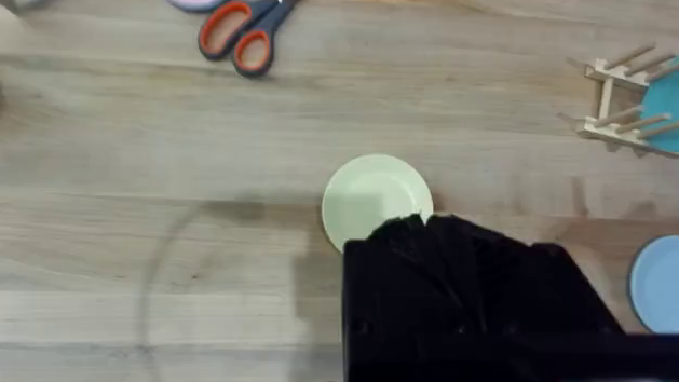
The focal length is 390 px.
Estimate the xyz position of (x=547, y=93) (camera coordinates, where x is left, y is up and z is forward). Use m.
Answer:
(-0.235, 0.110, 0.447)

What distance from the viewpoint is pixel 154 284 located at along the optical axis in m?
0.372

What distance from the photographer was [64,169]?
375 mm

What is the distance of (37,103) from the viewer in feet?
1.247

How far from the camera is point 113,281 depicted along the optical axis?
1.207 ft

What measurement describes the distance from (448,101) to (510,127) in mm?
75

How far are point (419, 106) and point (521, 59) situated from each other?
0.438 feet

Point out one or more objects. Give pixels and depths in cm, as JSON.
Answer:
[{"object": "cream plate", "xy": [378, 200], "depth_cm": 40.9}]

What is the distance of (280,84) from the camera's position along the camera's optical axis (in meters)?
0.411

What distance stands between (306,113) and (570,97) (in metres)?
0.300

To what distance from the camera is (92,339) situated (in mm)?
360

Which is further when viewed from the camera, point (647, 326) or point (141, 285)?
point (647, 326)

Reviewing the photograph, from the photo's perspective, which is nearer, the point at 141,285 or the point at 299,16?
the point at 141,285

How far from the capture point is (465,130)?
430 mm

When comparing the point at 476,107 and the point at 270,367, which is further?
the point at 476,107

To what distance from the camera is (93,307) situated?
1.191 ft

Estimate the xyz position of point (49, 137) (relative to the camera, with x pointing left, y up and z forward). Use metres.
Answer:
(0.281, 0.052, 0.377)

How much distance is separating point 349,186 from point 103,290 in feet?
0.839
